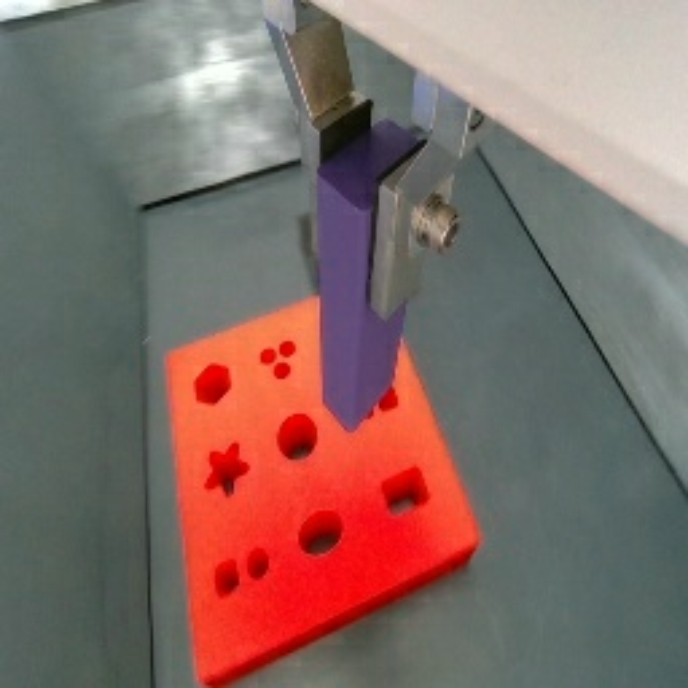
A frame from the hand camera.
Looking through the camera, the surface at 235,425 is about 0.387 metres away.
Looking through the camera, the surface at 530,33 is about 0.062 metres away.
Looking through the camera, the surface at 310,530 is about 0.362 metres away.
